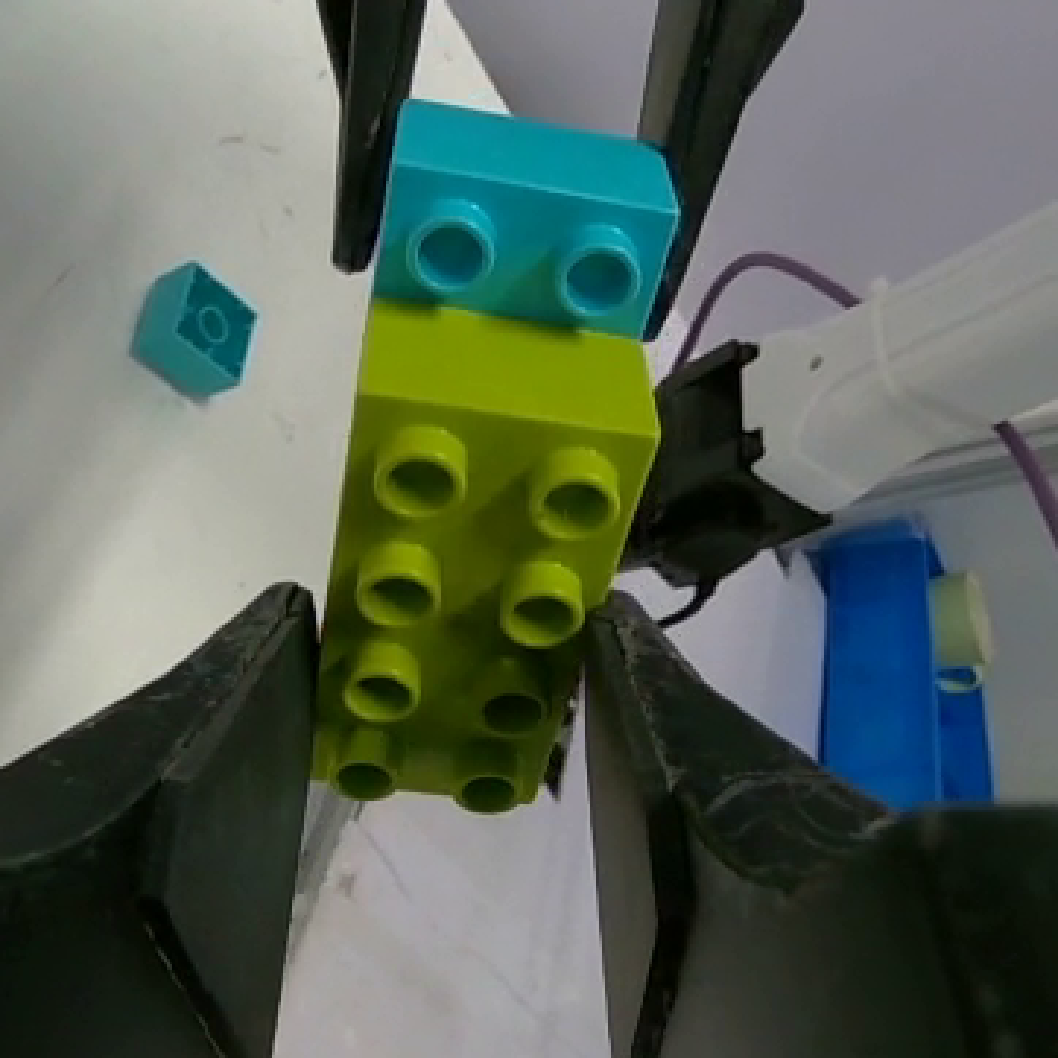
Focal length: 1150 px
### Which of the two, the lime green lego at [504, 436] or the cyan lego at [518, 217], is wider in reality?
lime green lego

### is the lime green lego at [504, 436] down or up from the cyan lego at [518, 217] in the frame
down

